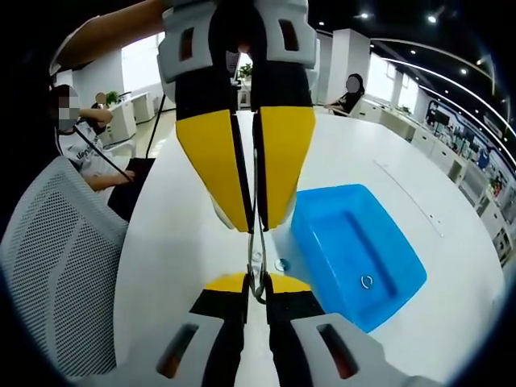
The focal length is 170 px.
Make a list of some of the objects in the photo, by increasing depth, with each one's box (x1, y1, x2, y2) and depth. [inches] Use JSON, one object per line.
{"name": "blue plastic tray", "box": [292, 185, 427, 332], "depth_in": 6.8}
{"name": "green potted plant", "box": [239, 64, 252, 80], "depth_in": 95.6}
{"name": "white cabinet", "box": [353, 99, 383, 123], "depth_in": 97.8}
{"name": "white cabinet", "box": [130, 93, 155, 123], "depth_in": 107.5}

